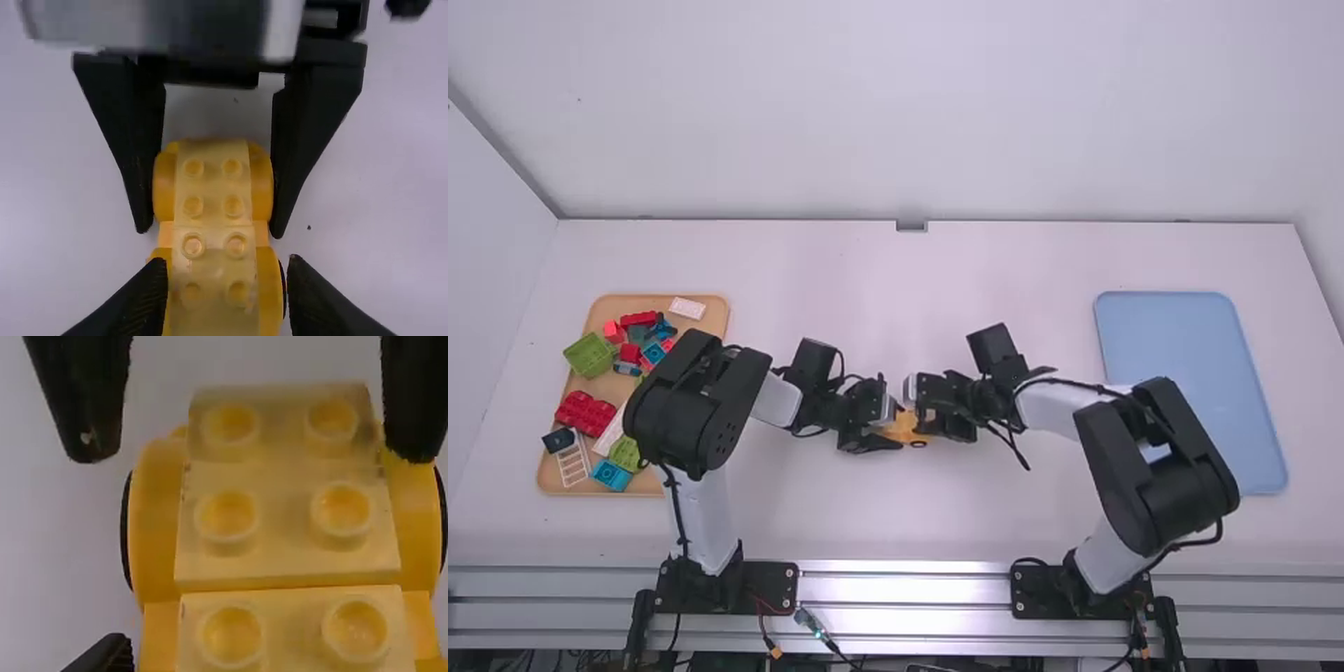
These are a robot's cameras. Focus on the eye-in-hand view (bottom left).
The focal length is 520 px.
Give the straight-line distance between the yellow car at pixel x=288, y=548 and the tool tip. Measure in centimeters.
about 2.9 cm
